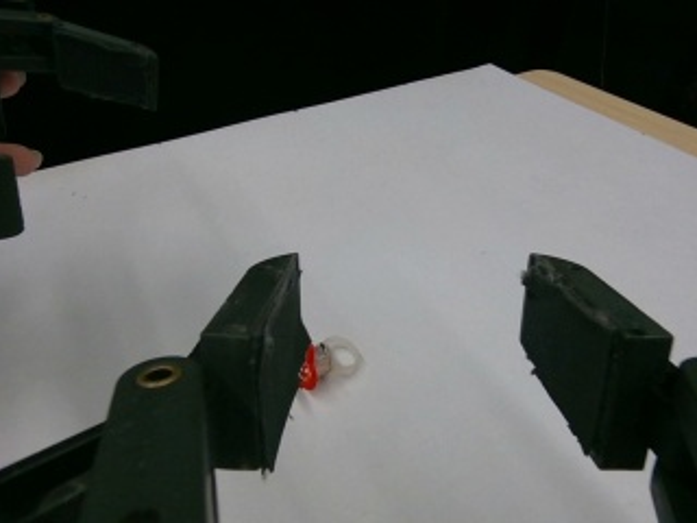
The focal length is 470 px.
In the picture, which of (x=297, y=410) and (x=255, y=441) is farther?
(x=297, y=410)

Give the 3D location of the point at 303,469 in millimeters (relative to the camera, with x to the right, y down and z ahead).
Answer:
(-18, 85, 193)

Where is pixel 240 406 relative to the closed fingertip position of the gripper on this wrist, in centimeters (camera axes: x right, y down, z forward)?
(-3.1, 1.3, -4.1)

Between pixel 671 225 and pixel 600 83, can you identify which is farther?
pixel 600 83

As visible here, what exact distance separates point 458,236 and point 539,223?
0.188 feet

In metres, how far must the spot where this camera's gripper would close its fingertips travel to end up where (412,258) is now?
0.179

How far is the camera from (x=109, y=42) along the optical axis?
19.3 centimetres

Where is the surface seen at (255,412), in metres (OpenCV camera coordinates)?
(-0.014, 0.022, 0.071)

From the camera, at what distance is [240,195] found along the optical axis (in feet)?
1.149

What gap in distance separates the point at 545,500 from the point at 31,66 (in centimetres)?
26.3

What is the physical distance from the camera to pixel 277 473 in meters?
0.192

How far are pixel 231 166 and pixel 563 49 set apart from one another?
135.6 cm

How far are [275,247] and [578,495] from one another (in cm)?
21.0

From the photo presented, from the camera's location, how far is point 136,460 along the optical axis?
52 mm

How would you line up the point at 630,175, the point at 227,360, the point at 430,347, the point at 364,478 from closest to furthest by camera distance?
the point at 227,360 < the point at 364,478 < the point at 430,347 < the point at 630,175

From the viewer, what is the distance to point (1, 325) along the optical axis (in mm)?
263

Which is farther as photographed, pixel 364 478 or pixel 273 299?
pixel 364 478

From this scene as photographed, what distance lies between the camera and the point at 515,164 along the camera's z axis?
36.9 centimetres

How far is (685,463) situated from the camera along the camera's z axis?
0.059 meters

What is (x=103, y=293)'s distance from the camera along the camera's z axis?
278 millimetres

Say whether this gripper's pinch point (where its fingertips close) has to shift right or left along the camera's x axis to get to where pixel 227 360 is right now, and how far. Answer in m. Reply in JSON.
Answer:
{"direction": "left", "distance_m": 0.032}

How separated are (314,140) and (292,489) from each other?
29.6 centimetres

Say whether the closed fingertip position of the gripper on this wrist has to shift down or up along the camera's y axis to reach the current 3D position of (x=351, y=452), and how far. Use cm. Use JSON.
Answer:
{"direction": "down", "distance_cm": 7.1}

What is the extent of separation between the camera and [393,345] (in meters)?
0.239

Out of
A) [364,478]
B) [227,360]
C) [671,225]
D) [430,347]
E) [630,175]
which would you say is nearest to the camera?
[227,360]

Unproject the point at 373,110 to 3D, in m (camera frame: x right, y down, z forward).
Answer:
(0.024, -0.145, 0.452)

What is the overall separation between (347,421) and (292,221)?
0.155 m
